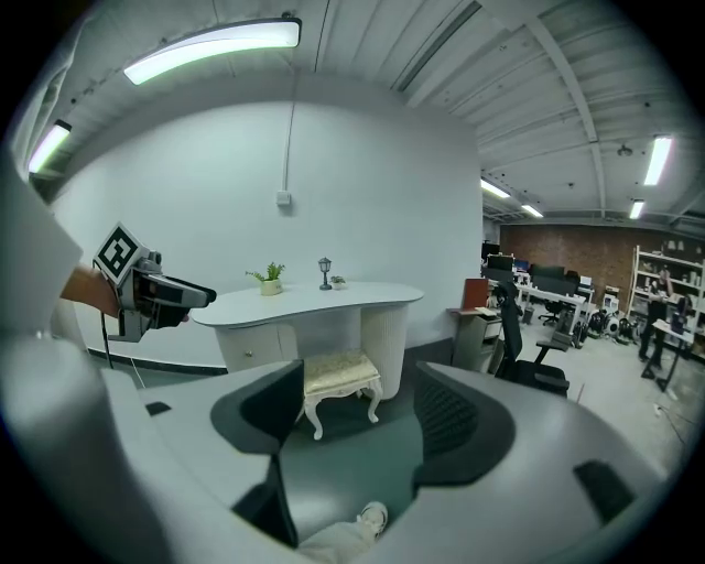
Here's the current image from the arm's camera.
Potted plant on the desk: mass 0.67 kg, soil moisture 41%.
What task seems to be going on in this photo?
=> Someone seems to be moving a hand-held gripper near a desk with a plant and a small lamp-like ornament on it, perhaps to record a demonstration.
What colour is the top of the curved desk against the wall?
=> White
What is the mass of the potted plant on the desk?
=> The potted plant's mass is given as 0.67 kg.
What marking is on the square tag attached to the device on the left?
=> It has a black-and-white blocky square pattern, like a fiducial marker.
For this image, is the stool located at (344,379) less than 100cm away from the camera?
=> Yes.
